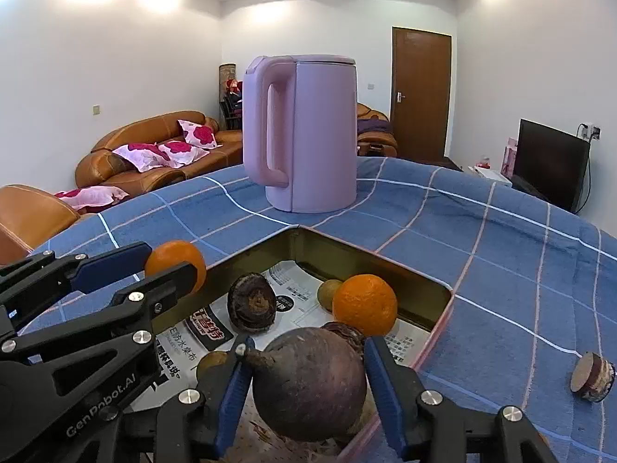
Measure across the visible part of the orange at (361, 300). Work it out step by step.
Physical size ≈ 4.3 cm
Opposite edges: (338, 288), (396, 318)
Size in pixels = √((396 − 338)² + (318 − 288)²) = 65 px
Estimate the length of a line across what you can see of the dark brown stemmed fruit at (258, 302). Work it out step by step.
Physical size ≈ 3.5 cm
Opposite edges: (227, 303), (275, 302)
Size in pixels = √((275 − 227)² + (303 − 302)²) = 48 px
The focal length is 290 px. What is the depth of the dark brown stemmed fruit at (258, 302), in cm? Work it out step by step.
Distance from the camera = focal length × physical size ÷ size in pixels = 290 × 3.5 ÷ 48 = 21.1 cm
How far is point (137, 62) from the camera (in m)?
2.011
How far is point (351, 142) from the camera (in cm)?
35.5
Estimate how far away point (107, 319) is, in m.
0.086
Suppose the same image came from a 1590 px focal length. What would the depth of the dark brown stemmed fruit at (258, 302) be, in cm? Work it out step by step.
Distance from the camera = focal length × physical size ÷ size in pixels = 1590 × 3.5 ÷ 48 = 115.9 cm
